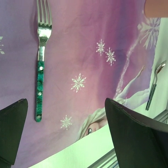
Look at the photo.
Q: Tell me whether the jaws would still fall short of the fork at (40, 80) once pushed 120 millimetres along their axis. Answer yes or no.
A: no
Q: Tell me whether the jaws would still fall short of the placemat at (91, 42) once pushed 400 millimetres along their axis. Answer yes or no.
A: no
Q: How far to the side of the end effector does the fork at (40, 80) lie, in millimetres?
A: left by 44 millimetres
Q: Which way must you shift to be aligned with the placemat at (91, 42): left or right?
A: right
